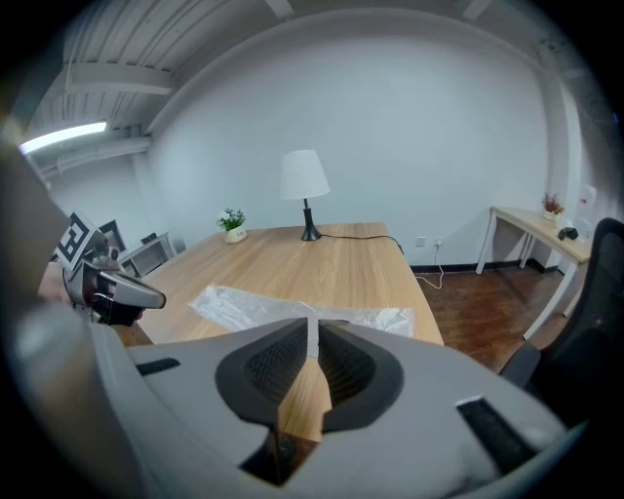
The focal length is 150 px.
Is point (298, 224) less than 100 cm from the camera?
No
How much farther into the scene does point (264, 250) lie than point (339, 267) (centimetres)? Number only.
18.6
How far is point (199, 169) from me, looking through this camera (centimetres)? Number only.
134.6
Is point (345, 180) less than 71 cm from the camera?
No
depth from camera for point (288, 258)
[centimetres] Number only.
51.6
Let me check the distance from point (264, 250) to point (288, 258). [centimetres] Number only.
14.8
How far is point (272, 165) from me, looking through this camera (centimetres)? Number only.
118.0
Based on this photo, what's the distance between point (339, 267) and point (298, 224) (centimetres)? Number only.
96.5
